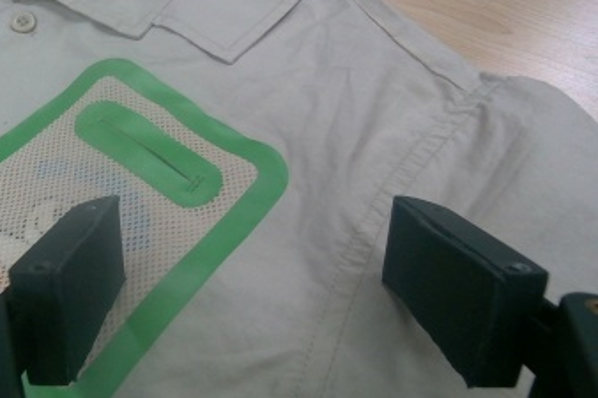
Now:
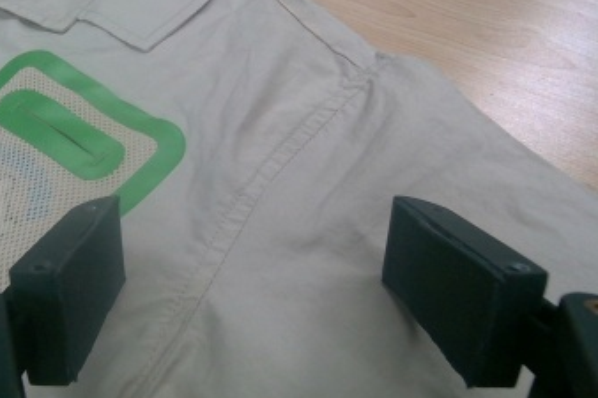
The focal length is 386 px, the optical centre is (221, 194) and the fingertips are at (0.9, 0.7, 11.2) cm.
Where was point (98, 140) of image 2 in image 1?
[191, 162]
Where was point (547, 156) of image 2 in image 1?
out of view
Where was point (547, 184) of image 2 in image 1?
out of view
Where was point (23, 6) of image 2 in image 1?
[97, 8]
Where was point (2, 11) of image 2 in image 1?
[74, 13]
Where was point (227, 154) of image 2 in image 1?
[341, 188]
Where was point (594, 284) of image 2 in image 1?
out of view
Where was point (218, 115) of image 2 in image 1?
[323, 142]
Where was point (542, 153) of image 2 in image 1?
out of view
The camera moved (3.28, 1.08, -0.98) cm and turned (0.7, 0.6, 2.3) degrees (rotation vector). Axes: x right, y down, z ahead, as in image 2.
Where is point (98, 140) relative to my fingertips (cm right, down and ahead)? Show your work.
In image 1: (191, 162)
Lens distortion: small
Without the rotation = (191, 162) rotated by (-0.7, -0.6, -2.3) degrees = (186, 168)
Shift in x = 186 - 98 = 88 px
Pixels from centre = 186 - 221 = -35 px
Depth = (focal length * move right - pixels from centre * move ahead) / shift = (386 * 3.28 - (-35) * (-0.98)) / 88 = (1266.08 - 34.3) / 88 = 1231.78 / 88 = 14.0 cm
Right of the camera = (x - centre x) * depth / focal length = (98 - 221) * 14.0 / 386 = -4.5 cm
Down from the camera = (y - centre y) * depth / focal length = (140 - 194) * 14.0 / 386 = -2.0 cm
Offset = (right, down, depth) - fingertips = (-4.5, -2.0, 14.0) - (0.9, 0.7, 11.2) = (-5.4, -2.7, 2.8) cm
Would the fingertips close on that exact spot? no
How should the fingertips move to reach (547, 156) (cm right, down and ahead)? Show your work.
In image 1: out of view, so can't triangulate
Estimated depth ~ 13.3 cm
Right of the camera ~ 11.4 cm
Down from the camera ~ -1.3 cm
Offset = (right, down, depth) - fingertips = (11.4, -1.3, 13.3) - (0.9, 0.7, 11.2) = (10.5, -2.0, 2.1) cm
Would the fingertips close on that exact spot? no
